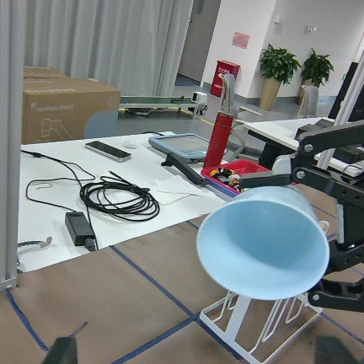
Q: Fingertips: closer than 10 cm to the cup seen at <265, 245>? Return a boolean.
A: False
